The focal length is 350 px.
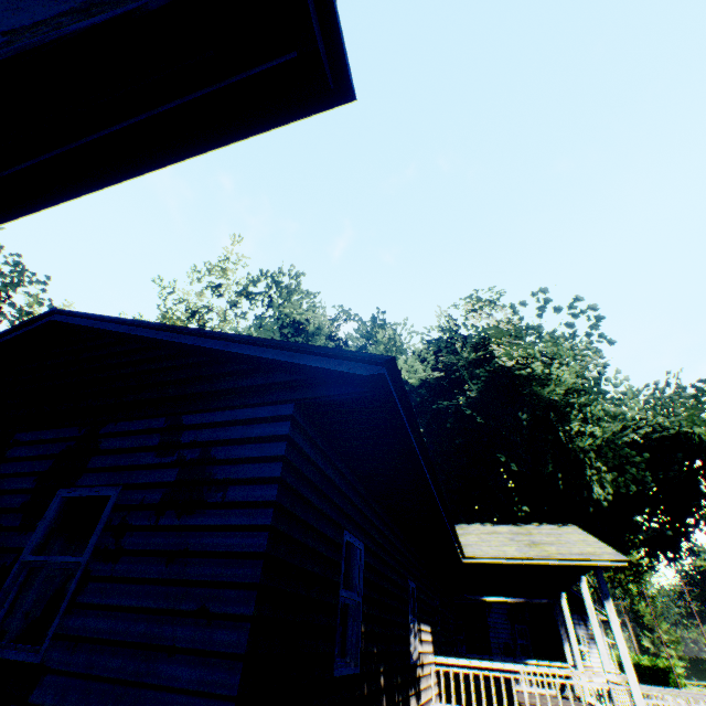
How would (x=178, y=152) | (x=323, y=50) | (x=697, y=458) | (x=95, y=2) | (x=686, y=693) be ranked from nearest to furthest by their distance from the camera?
(x=95, y=2) → (x=323, y=50) → (x=178, y=152) → (x=697, y=458) → (x=686, y=693)

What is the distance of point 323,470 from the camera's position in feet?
15.6

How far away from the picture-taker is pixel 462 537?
13.4m

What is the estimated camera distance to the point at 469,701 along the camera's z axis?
11.3m

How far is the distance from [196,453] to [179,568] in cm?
120

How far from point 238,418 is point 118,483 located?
163 cm

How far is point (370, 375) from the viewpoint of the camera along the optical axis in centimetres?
347

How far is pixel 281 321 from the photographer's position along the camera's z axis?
76.6ft

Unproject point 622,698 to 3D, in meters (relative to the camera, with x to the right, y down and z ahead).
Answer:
(7.25, 9.30, 9.49)

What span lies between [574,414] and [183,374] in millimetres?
16457

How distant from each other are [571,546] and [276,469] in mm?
11864

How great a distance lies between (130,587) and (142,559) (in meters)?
0.23

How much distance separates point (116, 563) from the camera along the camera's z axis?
3.61 metres

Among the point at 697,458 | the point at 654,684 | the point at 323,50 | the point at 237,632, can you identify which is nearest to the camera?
the point at 323,50

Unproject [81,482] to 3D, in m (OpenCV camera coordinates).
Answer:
(-3.43, 1.64, 4.46)

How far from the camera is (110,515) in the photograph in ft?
13.1

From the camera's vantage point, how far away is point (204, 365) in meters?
5.15

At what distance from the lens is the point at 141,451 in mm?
4469

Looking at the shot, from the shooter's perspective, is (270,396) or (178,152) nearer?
(178,152)

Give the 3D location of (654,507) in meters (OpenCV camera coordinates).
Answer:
(16.01, 8.23, 18.73)

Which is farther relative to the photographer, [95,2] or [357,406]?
[357,406]

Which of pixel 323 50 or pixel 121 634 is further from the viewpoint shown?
pixel 121 634

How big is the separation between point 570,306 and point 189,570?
24.1 m
